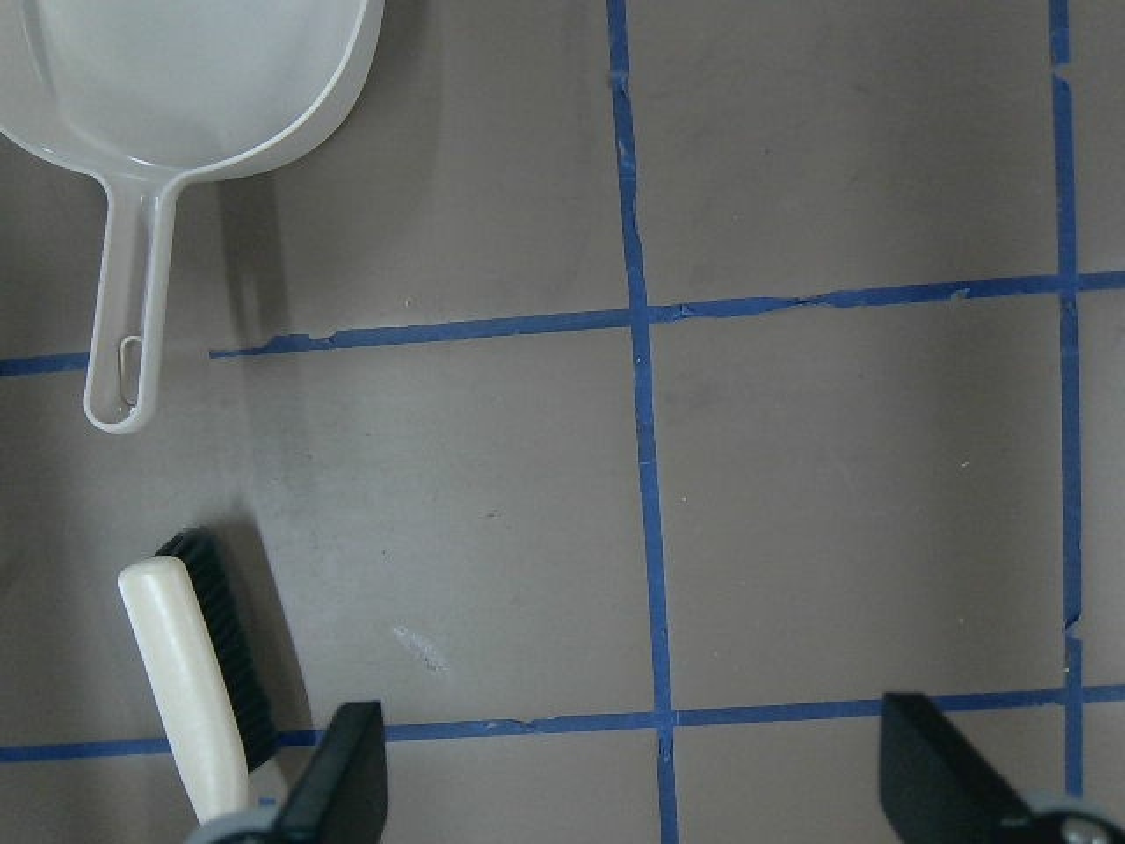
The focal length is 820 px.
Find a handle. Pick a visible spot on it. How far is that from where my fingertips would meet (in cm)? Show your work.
Where the fingertips would meet: pixel (626, 716), depth ≈ 16.0 cm
Handle: pixel (127, 343), depth ≈ 40.4 cm
Ahead = object depth - fingertip depth = 40.4 - 16.0 = 24.4 cm
Right of the fingertips ≈ -22.9 cm
Down from the fingertips ≈ -9.6 cm
Straight-line distance = √(ahead² + right² + down²) = √(24.4² + (-22.9)² + (-9.6)²) = 34.8 cm
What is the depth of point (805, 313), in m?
0.458
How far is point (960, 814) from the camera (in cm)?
11.5
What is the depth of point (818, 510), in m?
0.470
